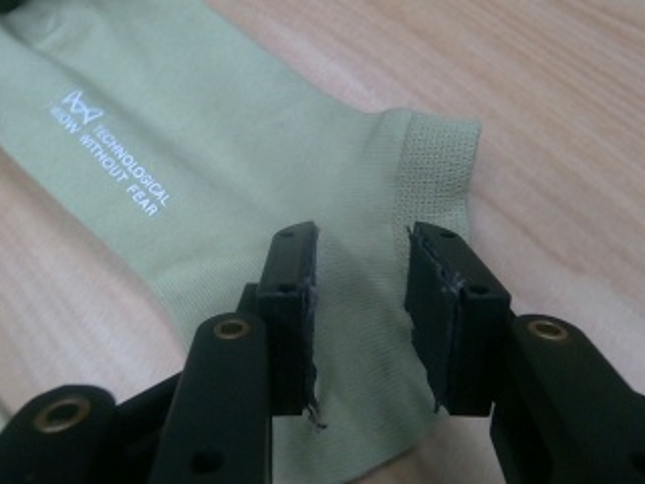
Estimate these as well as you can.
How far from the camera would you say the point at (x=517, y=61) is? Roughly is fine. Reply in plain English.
Somewhere near 14 cm.
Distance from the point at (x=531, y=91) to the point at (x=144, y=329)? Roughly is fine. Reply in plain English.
Approximately 13 cm.
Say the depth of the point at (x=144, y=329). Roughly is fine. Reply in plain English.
About 11 cm from the camera.
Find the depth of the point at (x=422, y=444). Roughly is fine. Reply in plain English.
Depth: 10 cm.
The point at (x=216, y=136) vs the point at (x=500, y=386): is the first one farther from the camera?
Yes
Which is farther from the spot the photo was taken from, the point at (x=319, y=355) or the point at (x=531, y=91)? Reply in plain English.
The point at (x=531, y=91) is further away.
